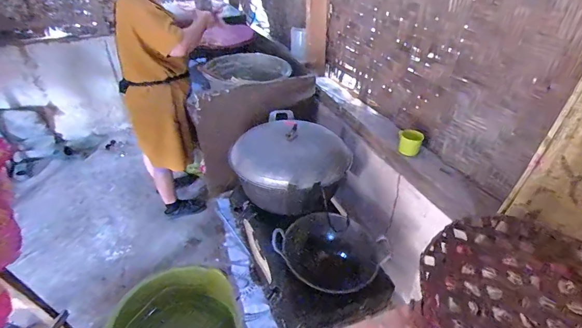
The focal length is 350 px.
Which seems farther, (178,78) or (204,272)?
(178,78)

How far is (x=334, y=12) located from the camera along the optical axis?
5.501 feet

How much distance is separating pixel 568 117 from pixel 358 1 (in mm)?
1053

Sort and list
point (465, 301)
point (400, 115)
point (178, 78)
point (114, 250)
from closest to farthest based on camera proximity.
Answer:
point (465, 301) → point (400, 115) → point (178, 78) → point (114, 250)

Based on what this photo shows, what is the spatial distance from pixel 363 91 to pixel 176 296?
123.8 centimetres

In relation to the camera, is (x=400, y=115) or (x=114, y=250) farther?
(x=114, y=250)

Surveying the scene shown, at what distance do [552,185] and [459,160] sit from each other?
0.371 m

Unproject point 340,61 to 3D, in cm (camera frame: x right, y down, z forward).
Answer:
(25.4, -52.5, 181.5)

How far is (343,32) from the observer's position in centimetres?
170.1

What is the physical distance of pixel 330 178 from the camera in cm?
128.1

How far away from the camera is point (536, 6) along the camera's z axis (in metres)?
0.859

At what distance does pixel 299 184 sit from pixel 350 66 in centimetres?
79.3

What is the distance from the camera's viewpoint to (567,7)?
79.2 centimetres

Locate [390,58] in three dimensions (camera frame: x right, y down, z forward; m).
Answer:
(0.408, -0.432, 1.455)

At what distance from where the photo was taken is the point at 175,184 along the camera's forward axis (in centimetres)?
226.6

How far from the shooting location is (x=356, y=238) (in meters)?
1.230

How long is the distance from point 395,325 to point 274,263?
27.29 inches

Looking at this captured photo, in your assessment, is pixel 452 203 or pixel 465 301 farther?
pixel 452 203

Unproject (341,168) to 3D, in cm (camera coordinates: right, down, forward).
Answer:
(18.8, 1.6, 131.4)

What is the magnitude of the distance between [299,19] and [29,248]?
2.199 meters

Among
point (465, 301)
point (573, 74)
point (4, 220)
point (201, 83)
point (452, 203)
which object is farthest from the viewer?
point (201, 83)

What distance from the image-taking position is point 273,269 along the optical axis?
4.161 ft

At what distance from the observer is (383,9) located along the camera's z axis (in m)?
1.374
